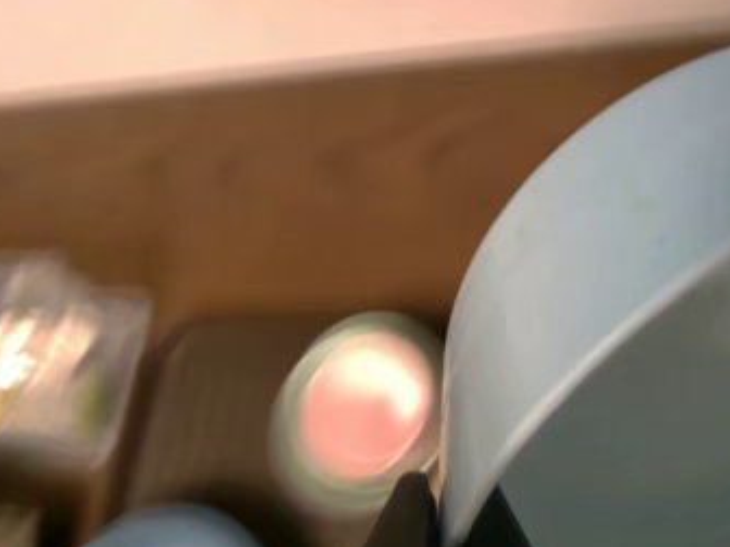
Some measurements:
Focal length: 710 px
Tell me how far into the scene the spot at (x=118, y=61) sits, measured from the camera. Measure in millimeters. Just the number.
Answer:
729
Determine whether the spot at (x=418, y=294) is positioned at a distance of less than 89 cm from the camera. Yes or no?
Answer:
Yes.
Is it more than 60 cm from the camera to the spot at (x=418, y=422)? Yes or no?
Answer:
No.
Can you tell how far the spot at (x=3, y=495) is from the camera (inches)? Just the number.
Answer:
24.1
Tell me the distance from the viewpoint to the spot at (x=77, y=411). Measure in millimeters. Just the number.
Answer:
595
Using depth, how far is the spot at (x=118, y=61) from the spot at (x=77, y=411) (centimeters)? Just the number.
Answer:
35.2
